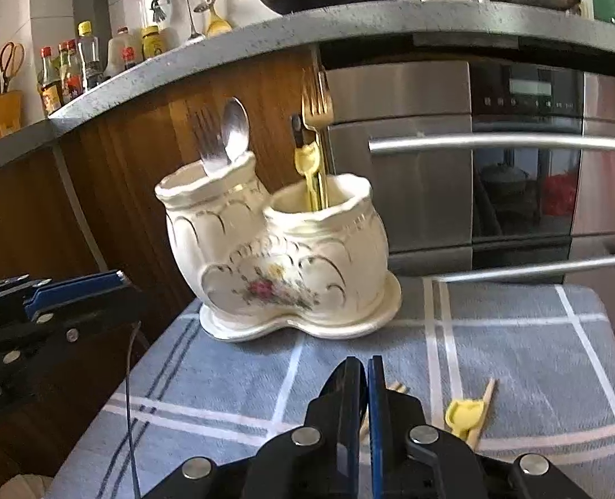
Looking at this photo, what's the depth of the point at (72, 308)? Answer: about 12.1 centimeters
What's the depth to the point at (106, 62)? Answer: about 81.1 centimeters
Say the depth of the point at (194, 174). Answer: about 29.7 centimeters
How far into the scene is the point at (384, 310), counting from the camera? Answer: about 27.3 centimeters
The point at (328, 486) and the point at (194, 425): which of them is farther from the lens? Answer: the point at (194, 425)
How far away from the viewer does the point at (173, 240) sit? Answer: about 26.1 centimeters
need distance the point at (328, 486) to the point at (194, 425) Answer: about 21.6 centimeters
